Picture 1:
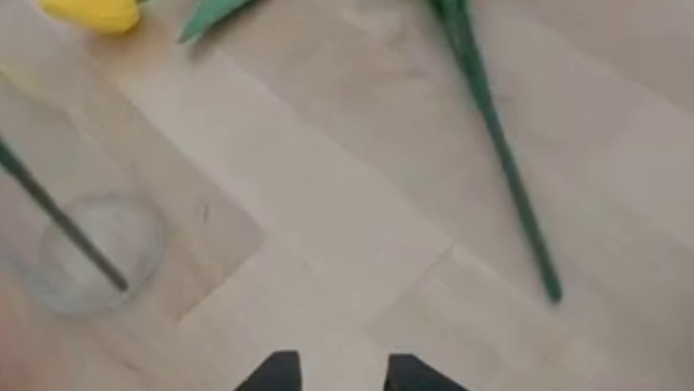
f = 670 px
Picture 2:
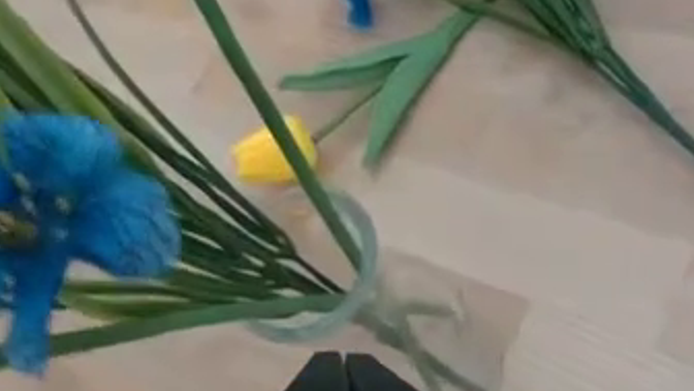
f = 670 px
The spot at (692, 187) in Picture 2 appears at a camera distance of thirty centimetres.
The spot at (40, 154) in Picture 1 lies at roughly twenty-nine centimetres from the camera.
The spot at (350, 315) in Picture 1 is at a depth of twenty-four centimetres.
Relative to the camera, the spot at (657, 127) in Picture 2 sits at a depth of thirty-two centimetres.
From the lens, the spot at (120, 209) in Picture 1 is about twenty-seven centimetres away.
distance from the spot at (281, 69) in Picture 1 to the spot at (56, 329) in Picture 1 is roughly fourteen centimetres
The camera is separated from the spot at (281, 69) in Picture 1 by thirty centimetres.
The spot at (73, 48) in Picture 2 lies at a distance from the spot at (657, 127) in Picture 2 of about forty-one centimetres.
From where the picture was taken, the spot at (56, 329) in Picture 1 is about twenty-five centimetres away.
